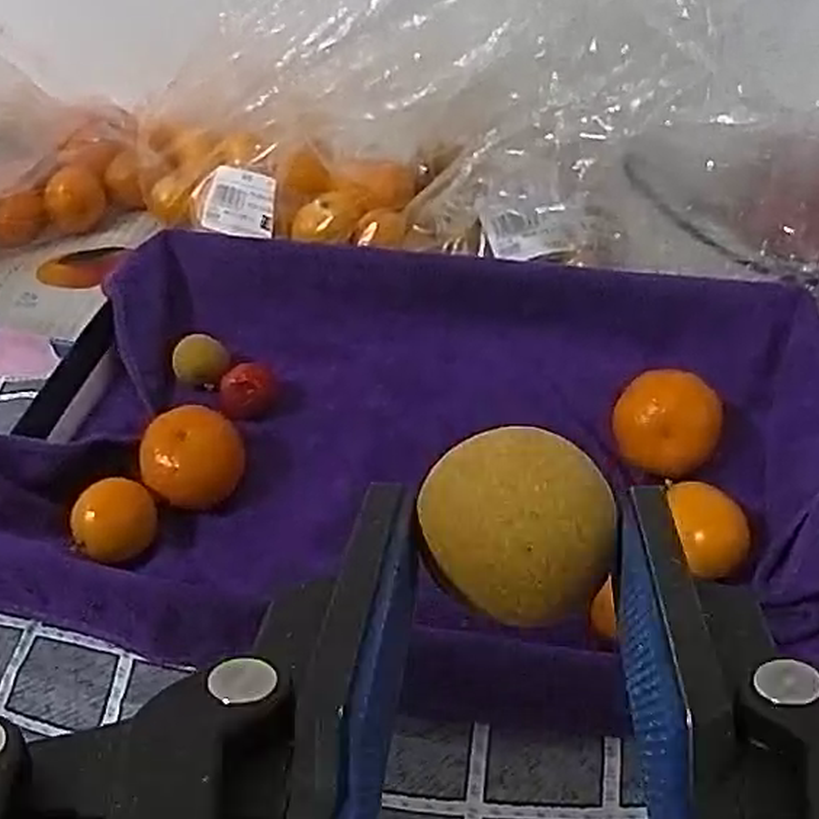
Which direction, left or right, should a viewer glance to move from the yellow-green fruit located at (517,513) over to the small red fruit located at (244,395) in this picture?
left
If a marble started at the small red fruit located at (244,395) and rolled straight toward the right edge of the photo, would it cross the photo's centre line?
yes
